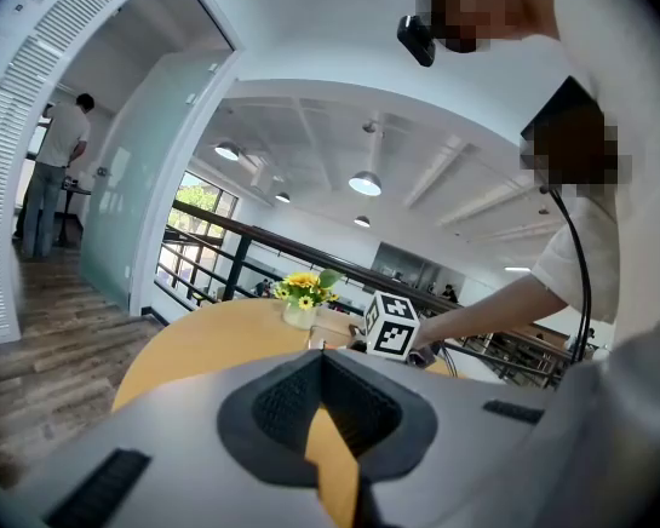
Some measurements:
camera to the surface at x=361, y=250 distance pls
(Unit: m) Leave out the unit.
5.80
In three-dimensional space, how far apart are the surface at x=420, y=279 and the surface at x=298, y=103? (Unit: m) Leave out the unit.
5.81
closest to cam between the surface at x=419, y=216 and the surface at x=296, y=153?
surface at x=296, y=153
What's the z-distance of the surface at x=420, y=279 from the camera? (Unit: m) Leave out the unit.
5.78
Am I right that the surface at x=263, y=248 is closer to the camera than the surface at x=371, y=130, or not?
no
